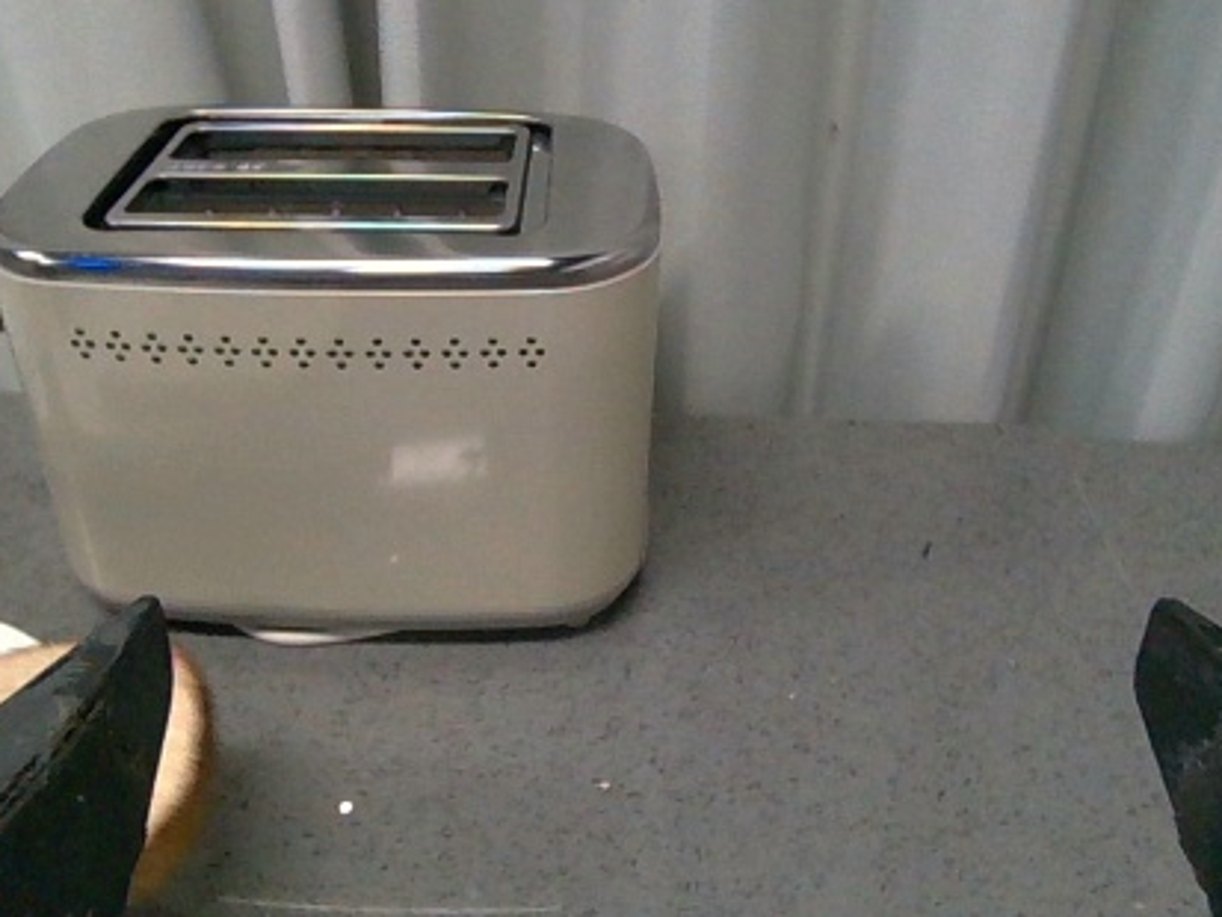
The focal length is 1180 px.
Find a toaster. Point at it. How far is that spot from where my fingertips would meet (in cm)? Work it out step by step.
Where the fingertips would meet: pixel (626, 631), depth ≈ 10.0 cm
Toaster: pixel (338, 350), depth ≈ 41.2 cm
Ahead = object depth - fingertip depth = 41.2 - 10.0 = 31.2 cm
Right of the fingertips ≈ -7.6 cm
Down from the fingertips ≈ -2.8 cm
Straight-line distance = √(ahead² + right² + down²) = √(31.2² + (-7.6)² + (-2.8)²) = 32.2 cm
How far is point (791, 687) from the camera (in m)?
0.47
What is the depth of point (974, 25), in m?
0.54
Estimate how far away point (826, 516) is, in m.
0.57
